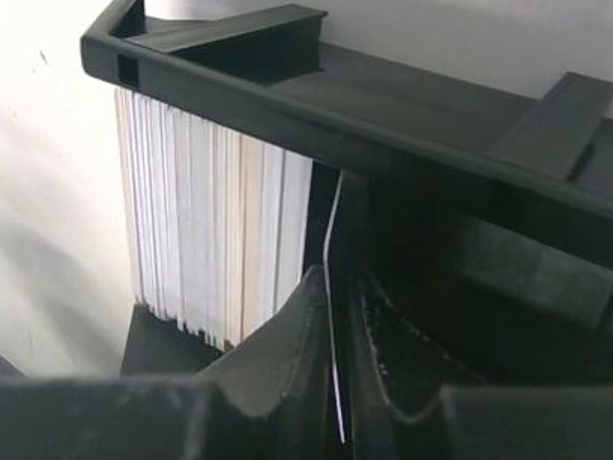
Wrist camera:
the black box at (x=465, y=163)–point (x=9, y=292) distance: 38.3 cm.
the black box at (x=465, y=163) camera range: 9.8 cm.
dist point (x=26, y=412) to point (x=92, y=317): 34.9 cm.
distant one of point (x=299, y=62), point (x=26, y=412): Point (x=299, y=62).
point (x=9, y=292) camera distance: 40.4 cm.
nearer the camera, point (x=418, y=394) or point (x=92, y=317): Point (x=418, y=394).
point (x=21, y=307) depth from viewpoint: 40.5 cm.
